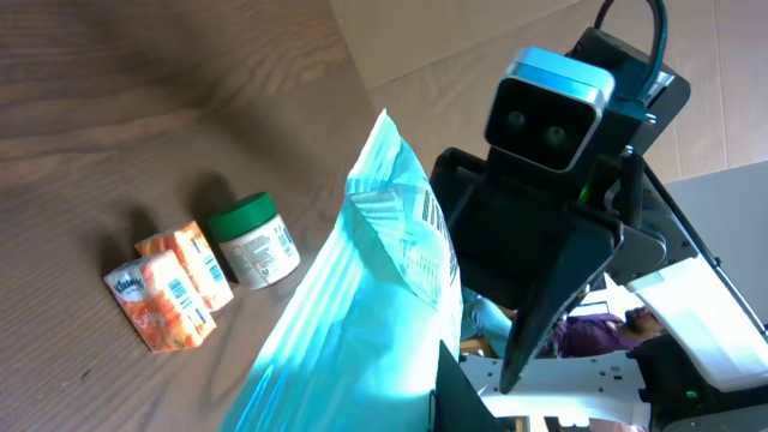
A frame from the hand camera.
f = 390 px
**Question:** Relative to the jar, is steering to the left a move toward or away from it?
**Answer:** toward

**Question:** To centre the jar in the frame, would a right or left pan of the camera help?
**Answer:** left

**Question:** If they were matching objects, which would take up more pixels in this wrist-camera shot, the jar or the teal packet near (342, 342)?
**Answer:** the teal packet

